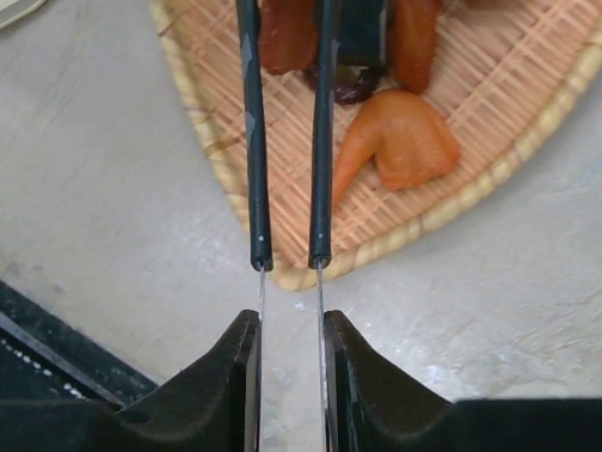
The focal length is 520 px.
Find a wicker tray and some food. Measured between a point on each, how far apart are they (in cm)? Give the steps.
Wicker tray: pixel (523, 46), depth ≈ 22.7 cm
Food: pixel (397, 133), depth ≈ 23.0 cm
Difference in the image plane ≈ 6.7 cm
Depth difference = 23.0 - 22.7 = 0.3 cm
Distance = √(difference in the image plane² + depth difference²) = √(6.7² + 0.3²) = 6.7 cm
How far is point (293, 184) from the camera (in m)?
0.258
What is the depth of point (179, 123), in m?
0.292
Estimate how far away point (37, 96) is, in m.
0.314
